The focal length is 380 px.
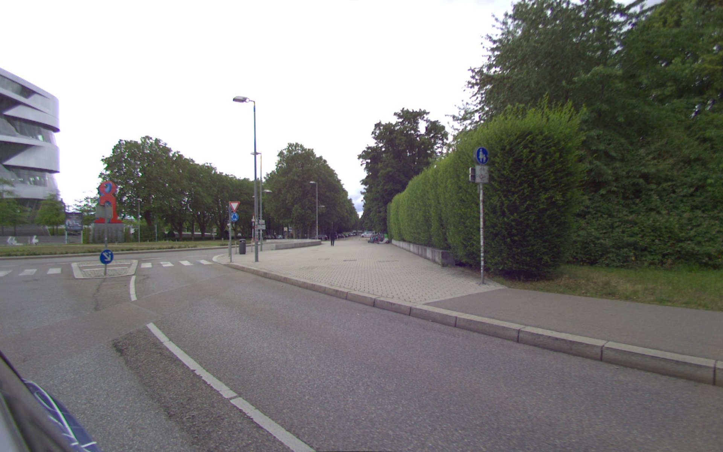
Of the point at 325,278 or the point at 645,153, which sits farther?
the point at 645,153

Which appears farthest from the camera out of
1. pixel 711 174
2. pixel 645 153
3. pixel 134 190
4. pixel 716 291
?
pixel 134 190

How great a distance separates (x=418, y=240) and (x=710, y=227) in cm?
1134

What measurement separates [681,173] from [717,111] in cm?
452

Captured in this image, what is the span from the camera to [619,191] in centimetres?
1311

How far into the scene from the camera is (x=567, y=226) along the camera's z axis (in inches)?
346

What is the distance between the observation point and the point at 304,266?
13353mm

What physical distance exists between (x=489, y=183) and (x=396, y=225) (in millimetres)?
19089

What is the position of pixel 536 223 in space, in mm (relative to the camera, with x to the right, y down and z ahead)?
(4244, -27, 8843)

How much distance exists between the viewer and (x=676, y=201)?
12182 mm

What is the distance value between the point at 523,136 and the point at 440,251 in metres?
5.33

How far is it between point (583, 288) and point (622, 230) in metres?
5.36

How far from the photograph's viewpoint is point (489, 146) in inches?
359

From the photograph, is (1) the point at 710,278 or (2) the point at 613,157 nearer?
(1) the point at 710,278

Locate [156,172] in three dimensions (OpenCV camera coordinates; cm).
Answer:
(-4136, -1053, 7772)

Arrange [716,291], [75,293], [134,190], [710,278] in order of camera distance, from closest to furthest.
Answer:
1. [716,291]
2. [710,278]
3. [75,293]
4. [134,190]

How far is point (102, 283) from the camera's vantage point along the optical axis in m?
11.0

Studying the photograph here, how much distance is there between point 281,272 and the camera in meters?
11.8

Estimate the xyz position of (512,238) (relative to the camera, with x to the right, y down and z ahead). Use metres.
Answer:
(3.68, 0.31, 8.84)

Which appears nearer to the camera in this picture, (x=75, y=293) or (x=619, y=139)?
(x=75, y=293)

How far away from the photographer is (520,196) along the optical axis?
8797 millimetres

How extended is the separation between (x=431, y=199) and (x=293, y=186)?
64.7 meters

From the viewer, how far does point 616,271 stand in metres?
9.47
